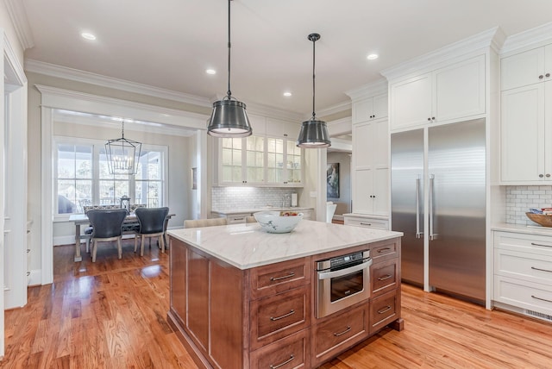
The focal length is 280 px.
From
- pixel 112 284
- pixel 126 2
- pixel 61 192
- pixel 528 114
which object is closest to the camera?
pixel 126 2

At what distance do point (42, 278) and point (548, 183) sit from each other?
5.78 meters

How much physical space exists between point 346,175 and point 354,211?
5.19 metres

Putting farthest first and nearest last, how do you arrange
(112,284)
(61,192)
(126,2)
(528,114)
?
1. (61,192)
2. (112,284)
3. (528,114)
4. (126,2)

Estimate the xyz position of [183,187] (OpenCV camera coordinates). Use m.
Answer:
(-2.52, 0.08, 7.54)

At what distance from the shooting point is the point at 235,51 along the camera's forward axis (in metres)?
3.18

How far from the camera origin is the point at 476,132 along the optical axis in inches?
114

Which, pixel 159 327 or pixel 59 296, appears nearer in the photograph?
pixel 159 327

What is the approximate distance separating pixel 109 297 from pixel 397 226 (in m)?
3.58

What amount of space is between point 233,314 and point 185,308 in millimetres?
878

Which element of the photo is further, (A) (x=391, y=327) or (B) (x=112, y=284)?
(B) (x=112, y=284)

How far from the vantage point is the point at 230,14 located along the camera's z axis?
8.21ft

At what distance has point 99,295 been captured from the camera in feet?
10.6

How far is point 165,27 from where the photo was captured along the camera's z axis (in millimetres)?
2697

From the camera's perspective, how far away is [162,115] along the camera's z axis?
14.6ft

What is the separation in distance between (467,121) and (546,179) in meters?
0.89

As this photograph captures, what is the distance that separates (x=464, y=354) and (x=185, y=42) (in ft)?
12.4

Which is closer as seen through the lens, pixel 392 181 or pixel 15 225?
pixel 15 225

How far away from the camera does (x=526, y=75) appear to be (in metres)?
2.85

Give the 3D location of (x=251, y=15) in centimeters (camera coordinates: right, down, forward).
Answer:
(-22, -153, 251)

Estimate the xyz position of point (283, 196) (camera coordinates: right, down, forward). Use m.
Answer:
(0.16, 0.25, 6.04)

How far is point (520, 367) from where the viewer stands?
6.27ft

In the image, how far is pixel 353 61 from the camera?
3426 millimetres
